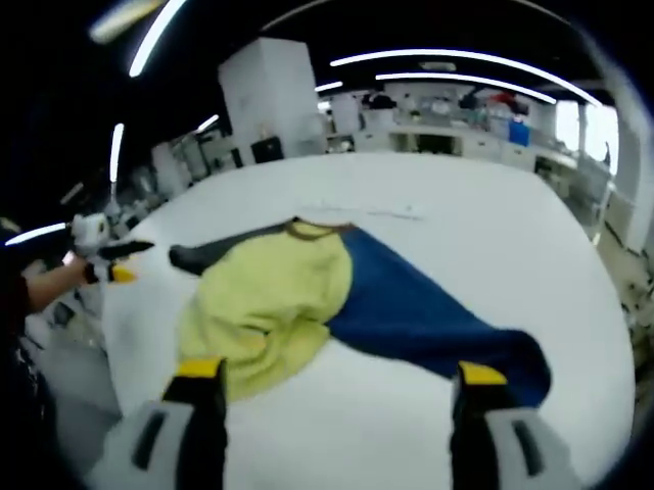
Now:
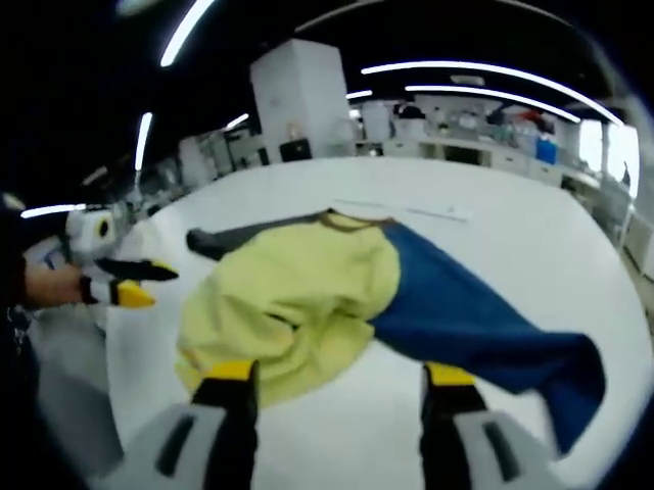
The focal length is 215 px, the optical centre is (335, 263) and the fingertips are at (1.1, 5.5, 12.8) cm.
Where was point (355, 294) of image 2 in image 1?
[313, 301]
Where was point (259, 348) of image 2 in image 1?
[237, 352]
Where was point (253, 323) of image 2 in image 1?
[232, 332]
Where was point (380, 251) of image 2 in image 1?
[337, 259]
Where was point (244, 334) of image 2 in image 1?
[226, 342]
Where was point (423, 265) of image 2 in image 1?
[375, 270]
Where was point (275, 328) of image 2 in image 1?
[250, 336]
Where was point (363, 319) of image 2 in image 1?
[320, 322]
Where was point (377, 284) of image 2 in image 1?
[332, 290]
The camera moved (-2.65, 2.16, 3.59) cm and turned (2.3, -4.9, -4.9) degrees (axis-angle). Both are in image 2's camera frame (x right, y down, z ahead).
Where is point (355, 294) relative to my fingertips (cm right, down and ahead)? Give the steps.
Match in image 1: (313, 301)
Lens distortion: small
Without the rotation = (313, 301) rotated by (-2.3, 4.9, 4.9) degrees = (328, 308)
Parallax in x = 328 - 355 = -27 px
Pixels from centre = 328 - 335 = -7 px
Depth = (focal length * move right - pixels from centre * move ahead) / parallax = (215 * (-2.65) - (-7) * 3.59) / (-27) = (-569.75 - (-25.13)) / (-27) = -544.62 / (-27) = 20.2 cm
Right of the camera = (x - centre x) * depth / focal length = (355 - 335) * 20.2 / 215 = 1.9 cm
Down from the camera = (y - centre y) * depth / focal length = (294 - 263) * 20.2 / 215 = 2.9 cm
From the fingertips = (right, down, depth) - fingertips = (1.9, 2.9, 20.2) - (1.1, 5.5, 12.8) = (0.8, -2.6, 7.4) cm
If I closed now, would that point be between the fingertips? no
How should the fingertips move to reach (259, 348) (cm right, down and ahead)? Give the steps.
Match in image 1: (237, 352)
Lens distortion: too large to triangulate
Estimated depth: about 14.9 cm
Right of the camera: about -5.9 cm
Down from the camera: about 6.5 cm
From the fingertips = (right, down, depth) - fingertips = (-5.9, 6.5, 14.9) - (1.1, 5.5, 12.8) = (-7.0, 1.0, 2.1) cm
If I closed now, would that point be between the fingertips? no
